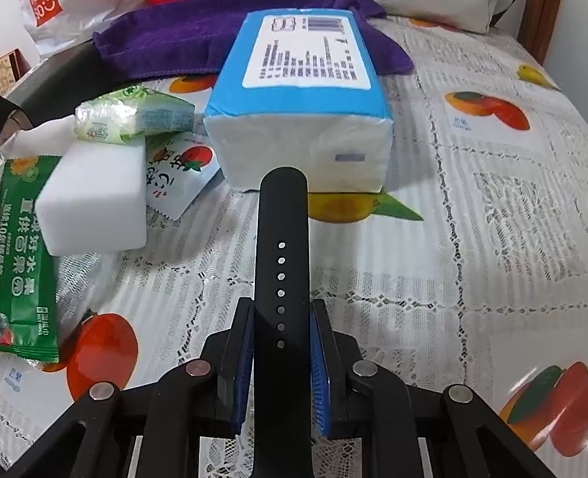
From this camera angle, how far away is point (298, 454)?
3.42 inches

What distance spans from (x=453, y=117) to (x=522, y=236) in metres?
0.113

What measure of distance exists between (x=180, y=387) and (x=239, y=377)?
16 millimetres

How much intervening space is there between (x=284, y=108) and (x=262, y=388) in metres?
0.114

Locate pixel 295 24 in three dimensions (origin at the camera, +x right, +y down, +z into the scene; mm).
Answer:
(3, -151, 186)

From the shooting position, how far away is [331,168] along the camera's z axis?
159 millimetres

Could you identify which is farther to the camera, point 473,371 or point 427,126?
point 427,126

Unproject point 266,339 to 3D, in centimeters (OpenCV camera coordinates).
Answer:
(-0.9, 3.5, 10.6)

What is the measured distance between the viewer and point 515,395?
0.350ft

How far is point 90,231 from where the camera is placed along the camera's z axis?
125 millimetres

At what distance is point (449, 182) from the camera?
178 millimetres

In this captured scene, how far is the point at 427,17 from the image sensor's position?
1.138 feet

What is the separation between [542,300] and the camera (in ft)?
0.428

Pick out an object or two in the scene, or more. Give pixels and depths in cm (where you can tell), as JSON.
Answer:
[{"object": "blue tissue pack", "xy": [301, 94], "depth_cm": 13.6}, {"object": "black watch strap", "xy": [281, 269], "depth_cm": 11.7}, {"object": "round table", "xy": [531, 238], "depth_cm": 15.2}, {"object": "purple towel", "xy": [193, 33]}, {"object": "white sponge block", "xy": [96, 202], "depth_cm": 11.9}, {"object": "small green tissue packet", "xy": [132, 115], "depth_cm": 14.8}]

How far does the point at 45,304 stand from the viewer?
0.122 meters

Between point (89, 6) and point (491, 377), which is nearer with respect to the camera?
point (491, 377)

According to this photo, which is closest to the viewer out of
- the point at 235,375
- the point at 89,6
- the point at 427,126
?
the point at 235,375

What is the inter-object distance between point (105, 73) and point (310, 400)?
1.094 ft
